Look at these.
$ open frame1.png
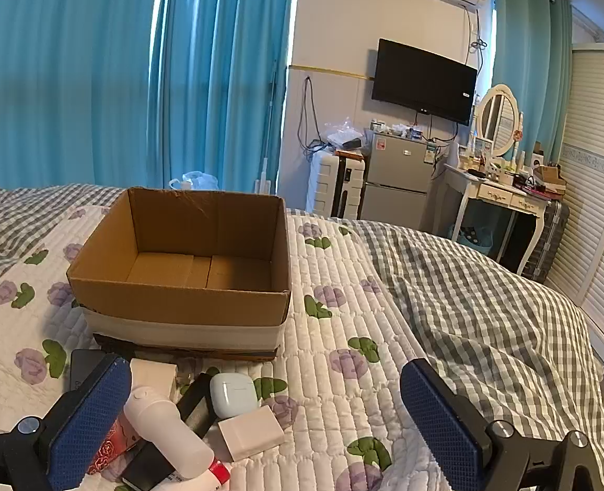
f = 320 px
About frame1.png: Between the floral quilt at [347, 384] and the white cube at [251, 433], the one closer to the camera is the white cube.
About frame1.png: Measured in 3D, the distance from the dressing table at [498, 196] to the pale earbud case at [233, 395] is 1.997 m.
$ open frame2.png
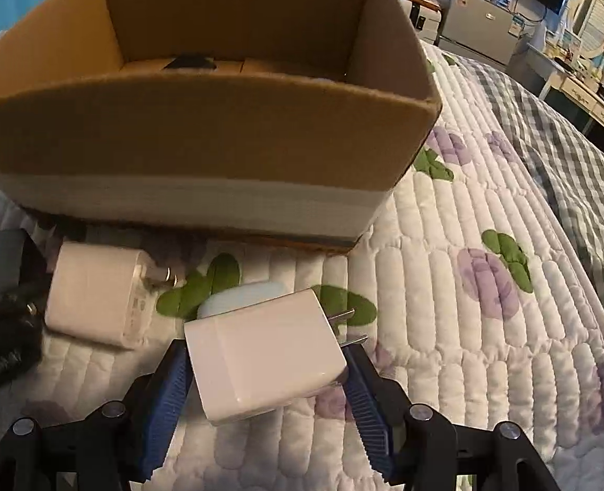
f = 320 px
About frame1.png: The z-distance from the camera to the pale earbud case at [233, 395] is 0.283 m.
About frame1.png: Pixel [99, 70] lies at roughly 1.249 m from the camera.
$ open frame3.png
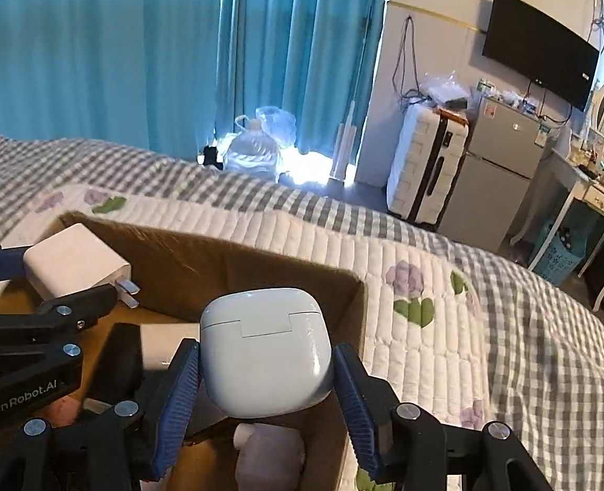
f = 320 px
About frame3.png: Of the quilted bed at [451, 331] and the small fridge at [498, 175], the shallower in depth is the quilted bed.
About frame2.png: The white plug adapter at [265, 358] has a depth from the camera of 0.103 m.
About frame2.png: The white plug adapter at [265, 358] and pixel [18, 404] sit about 0.144 m from each other.
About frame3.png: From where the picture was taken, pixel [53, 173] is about 0.360 m away.
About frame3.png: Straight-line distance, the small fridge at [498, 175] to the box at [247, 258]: 1.602 m.
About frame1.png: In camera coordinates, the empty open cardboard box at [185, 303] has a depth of 0.271 m.
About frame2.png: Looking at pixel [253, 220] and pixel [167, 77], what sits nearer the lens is pixel [167, 77].
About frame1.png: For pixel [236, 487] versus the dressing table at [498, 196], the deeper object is the dressing table at [498, 196].
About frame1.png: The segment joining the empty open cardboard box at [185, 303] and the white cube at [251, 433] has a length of 0.134 m.
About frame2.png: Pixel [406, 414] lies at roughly 0.073 m from the camera.
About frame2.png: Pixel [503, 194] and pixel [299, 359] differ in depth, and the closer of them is pixel [299, 359].
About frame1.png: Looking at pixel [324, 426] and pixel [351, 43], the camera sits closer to pixel [324, 426].
